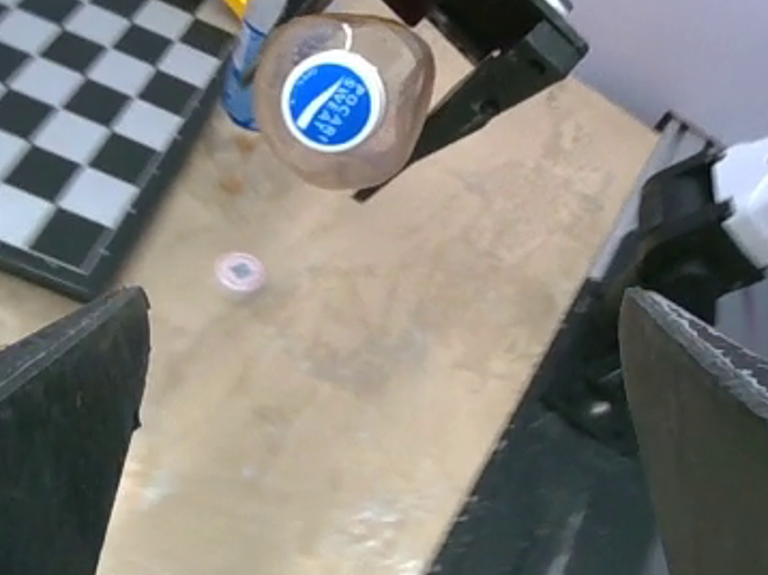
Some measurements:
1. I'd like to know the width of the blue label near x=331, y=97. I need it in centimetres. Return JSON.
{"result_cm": 2.6}
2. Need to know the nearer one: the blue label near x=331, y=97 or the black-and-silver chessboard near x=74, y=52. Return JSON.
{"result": "blue label"}
